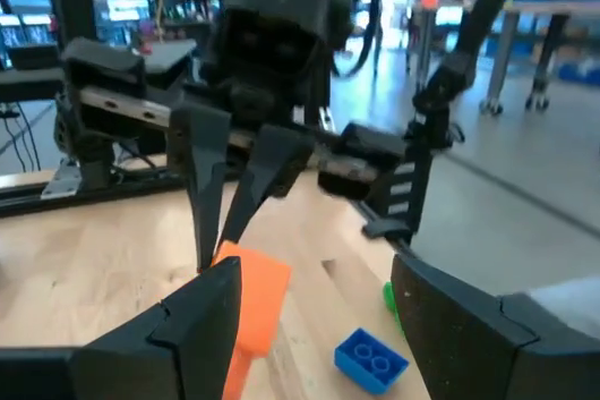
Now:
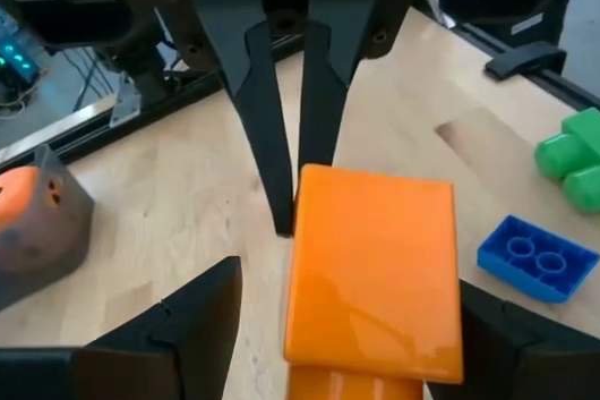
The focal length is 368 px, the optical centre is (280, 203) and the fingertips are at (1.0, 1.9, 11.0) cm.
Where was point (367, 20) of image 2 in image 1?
[274, 177]
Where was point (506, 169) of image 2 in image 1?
[365, 300]
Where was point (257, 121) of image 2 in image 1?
[208, 211]
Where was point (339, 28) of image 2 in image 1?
[258, 177]
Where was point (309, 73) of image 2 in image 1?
[239, 191]
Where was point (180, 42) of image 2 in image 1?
[170, 155]
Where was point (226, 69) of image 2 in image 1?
[198, 178]
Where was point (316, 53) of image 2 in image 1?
[245, 184]
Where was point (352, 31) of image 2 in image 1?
[265, 179]
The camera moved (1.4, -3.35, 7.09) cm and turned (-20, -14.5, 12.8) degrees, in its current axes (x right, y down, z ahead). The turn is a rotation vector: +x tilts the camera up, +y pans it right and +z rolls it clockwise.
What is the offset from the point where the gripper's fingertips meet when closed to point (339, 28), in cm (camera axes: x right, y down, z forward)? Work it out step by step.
Same point in image 1: (258, 177)
Lens distortion: small
Corrected for the turn = (258, 177) rotated by (20, 14.5, -12.8) degrees = (333, 33)
Shift in x = 333 - 339 = -6 px, too small to triangulate
Estimated depth: about 9.2 cm
Right of the camera = (x - centre x) * depth / focal length = (339 - 280) * 9.2 / 368 = 1.5 cm
Down from the camera = (y - centre y) * depth / focal length = (28 - 203) * 9.2 / 368 = -4.4 cm
Offset = (right, down, depth) - fingertips = (1.5, -4.4, 9.2) - (1.0, 1.9, 11.0) = (0.5, -6.3, -1.8) cm
Between the fingers? no
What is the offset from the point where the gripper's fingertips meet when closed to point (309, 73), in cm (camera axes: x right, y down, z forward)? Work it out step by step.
Same point in image 1: (239, 191)
Lens distortion: small, but there's too little parallax to triangulate reliably
Estimated depth: about 9.4 cm
Right of the camera = (x - centre x) * depth / focal length = (309 - 280) * 9.4 / 368 = 0.7 cm
Down from the camera = (y - centre y) * depth / focal length = (73 - 203) * 9.4 / 368 = -3.3 cm
Offset = (right, down, depth) - fingertips = (0.7, -3.3, 9.4) - (1.0, 1.9, 11.0) = (-0.3, -5.2, -1.6) cm
Between the fingers? no
